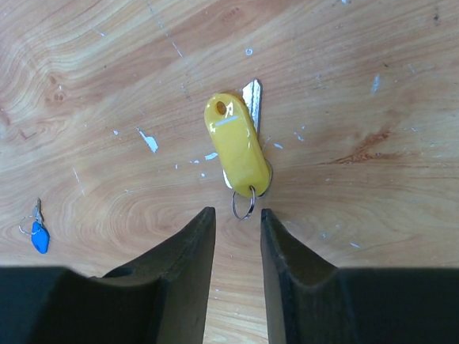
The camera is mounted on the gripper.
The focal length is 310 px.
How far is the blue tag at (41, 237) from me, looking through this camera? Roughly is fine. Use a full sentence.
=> The blue tag at (41, 237) is at a depth of 30 cm.
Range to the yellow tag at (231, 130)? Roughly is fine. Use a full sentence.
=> The depth of the yellow tag at (231, 130) is 14 cm.
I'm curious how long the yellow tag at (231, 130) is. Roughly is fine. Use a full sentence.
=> The estimate for the length of the yellow tag at (231, 130) is 4 cm.
